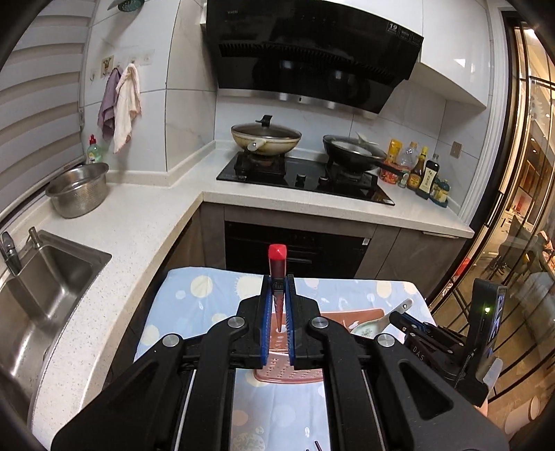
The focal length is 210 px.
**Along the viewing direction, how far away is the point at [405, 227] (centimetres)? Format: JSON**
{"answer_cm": 75.3}

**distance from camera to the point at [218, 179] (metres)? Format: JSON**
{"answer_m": 0.784}

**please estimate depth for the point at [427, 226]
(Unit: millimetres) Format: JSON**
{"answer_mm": 750}

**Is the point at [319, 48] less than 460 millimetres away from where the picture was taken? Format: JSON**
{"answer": false}

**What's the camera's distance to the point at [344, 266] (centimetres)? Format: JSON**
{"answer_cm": 89.5}

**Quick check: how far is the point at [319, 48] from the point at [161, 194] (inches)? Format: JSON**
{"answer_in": 32.8}

